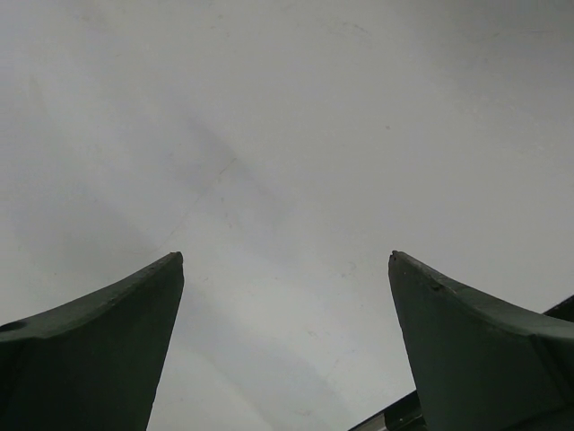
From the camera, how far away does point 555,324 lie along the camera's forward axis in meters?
0.071

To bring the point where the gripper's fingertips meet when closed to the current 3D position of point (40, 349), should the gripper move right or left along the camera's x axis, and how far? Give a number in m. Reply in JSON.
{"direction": "left", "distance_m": 0.045}

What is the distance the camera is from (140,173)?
1.142 ft

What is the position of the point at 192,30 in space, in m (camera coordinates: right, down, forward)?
(-0.087, -0.163, 0.302)

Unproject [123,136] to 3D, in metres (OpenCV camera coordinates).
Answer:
(-0.166, -0.079, 0.339)

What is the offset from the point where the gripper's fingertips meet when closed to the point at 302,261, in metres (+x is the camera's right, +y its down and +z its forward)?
(0.013, 0.028, 0.201)

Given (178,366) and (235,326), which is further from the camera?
(178,366)

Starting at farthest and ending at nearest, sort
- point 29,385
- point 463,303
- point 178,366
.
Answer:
point 178,366 → point 463,303 → point 29,385

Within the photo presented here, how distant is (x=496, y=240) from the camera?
317mm

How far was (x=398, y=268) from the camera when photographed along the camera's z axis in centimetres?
13.6

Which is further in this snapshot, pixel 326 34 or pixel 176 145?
pixel 176 145

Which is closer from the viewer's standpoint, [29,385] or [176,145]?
[29,385]

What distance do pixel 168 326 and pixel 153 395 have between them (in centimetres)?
2.4

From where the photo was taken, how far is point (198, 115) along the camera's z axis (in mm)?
323

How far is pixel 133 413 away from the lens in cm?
10.0

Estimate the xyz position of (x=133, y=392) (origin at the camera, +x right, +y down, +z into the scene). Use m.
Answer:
(-0.046, 0.052, 0.100)

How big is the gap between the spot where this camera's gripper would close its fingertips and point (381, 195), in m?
0.194

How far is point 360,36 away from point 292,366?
33.8 centimetres

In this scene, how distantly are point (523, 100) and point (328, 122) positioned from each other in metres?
0.159

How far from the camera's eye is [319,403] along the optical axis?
39.8 centimetres

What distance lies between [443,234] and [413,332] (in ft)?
0.743

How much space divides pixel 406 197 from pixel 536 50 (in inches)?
5.88

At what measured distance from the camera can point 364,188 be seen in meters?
0.320

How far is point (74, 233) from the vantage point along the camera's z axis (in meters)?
0.379

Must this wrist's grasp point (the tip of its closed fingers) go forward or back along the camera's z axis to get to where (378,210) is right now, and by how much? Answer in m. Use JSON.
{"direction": "forward", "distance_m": 0.175}

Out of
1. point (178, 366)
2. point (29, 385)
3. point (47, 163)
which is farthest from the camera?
point (178, 366)

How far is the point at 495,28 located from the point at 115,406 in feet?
1.104
